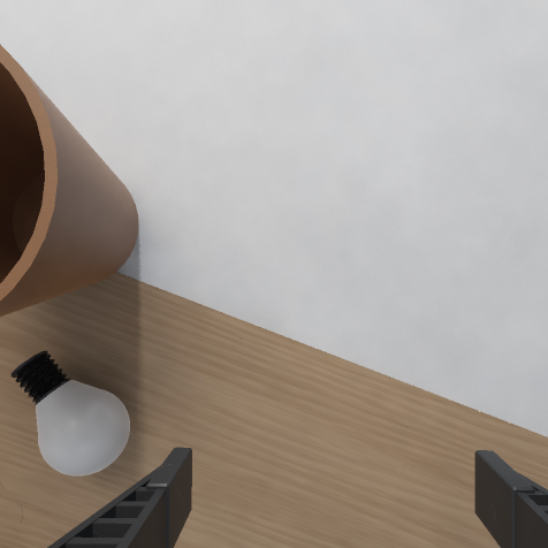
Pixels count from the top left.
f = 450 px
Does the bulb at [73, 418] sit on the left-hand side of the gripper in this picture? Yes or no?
Yes.
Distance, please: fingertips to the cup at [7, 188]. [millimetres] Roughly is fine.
Approx. 182 mm.
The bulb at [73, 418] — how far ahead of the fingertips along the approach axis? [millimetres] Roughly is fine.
Approx. 44 mm.
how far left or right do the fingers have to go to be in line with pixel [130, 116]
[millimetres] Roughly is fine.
Left 91 mm.
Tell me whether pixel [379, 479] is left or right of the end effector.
Right.
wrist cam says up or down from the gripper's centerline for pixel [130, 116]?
Up.
